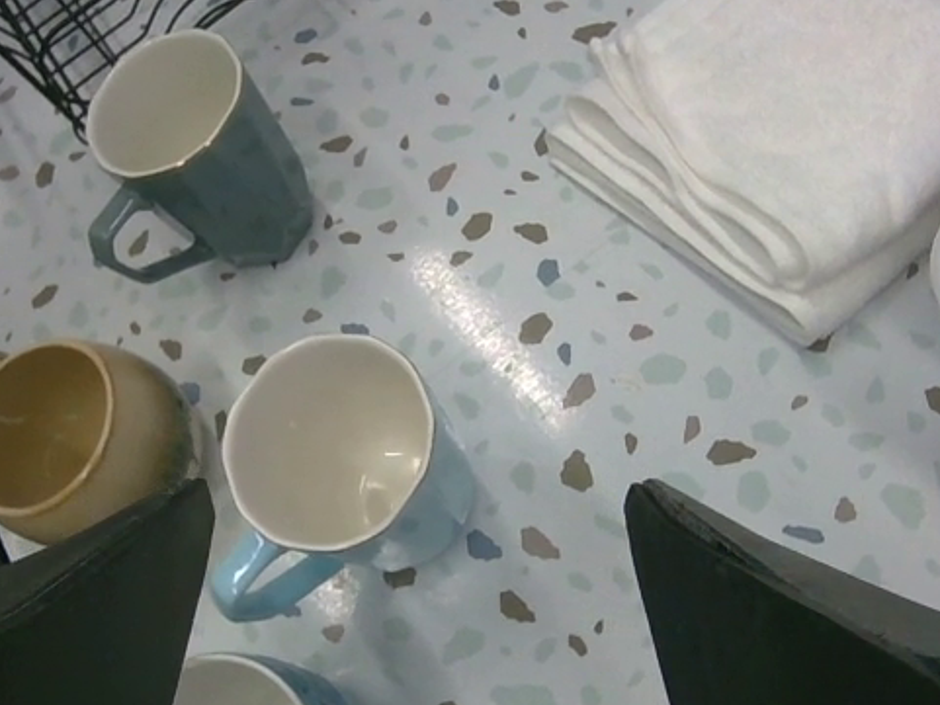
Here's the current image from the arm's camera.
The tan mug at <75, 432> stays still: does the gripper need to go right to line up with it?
no
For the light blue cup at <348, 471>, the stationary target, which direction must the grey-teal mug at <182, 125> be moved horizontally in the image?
right
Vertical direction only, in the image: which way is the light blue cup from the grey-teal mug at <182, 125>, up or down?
down
